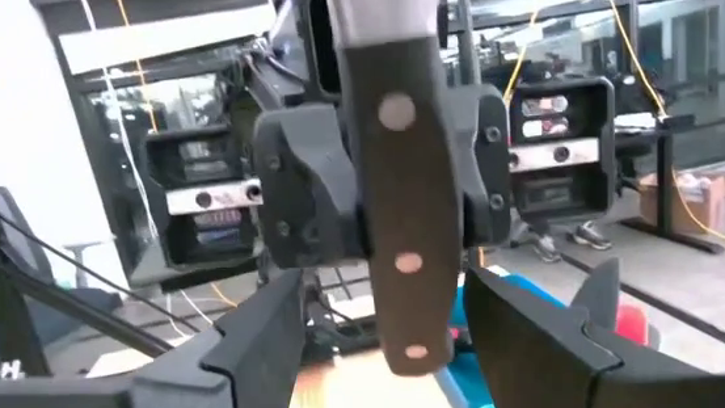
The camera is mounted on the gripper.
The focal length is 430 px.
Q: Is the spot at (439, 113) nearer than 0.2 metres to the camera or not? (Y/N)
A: Y
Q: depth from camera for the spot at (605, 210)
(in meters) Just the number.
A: 0.17
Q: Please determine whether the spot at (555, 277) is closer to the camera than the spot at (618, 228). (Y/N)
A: Y
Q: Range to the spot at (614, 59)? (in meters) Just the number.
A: 3.44
